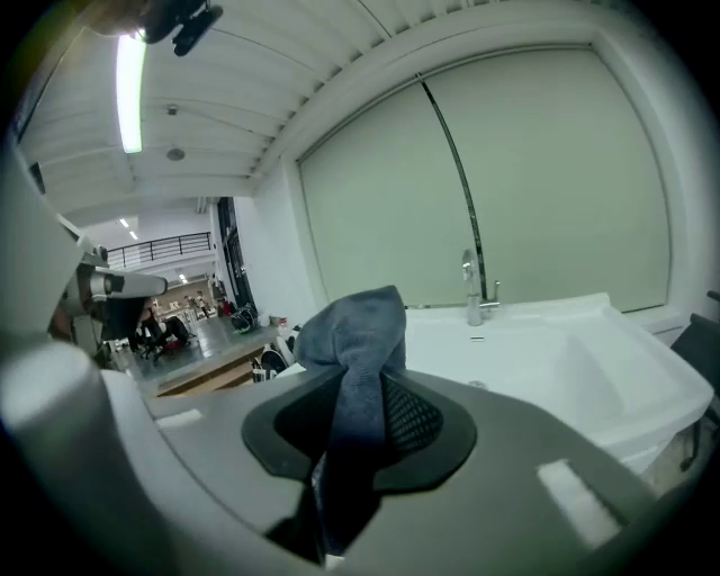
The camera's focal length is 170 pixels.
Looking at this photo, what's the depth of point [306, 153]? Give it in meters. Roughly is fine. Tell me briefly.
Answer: I'd say 1.71 m.
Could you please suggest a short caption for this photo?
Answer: Gripper holding a cloth by a sink
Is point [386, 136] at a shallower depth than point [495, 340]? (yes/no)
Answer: No
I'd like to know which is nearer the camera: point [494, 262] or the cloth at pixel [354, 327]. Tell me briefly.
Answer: Should be the cloth at pixel [354, 327].
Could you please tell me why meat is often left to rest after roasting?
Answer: Resting lets the juices settle back through the meat, so less is lost when it is sliced.
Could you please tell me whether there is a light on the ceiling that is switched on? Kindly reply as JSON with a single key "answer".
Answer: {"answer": "yes"}
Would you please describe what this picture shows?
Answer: A fisheye view shows a gripper holding a dark blue-grey cloth beside a white sink with a metal faucet, with covered windows behind and a cluttered indoor space to the left.
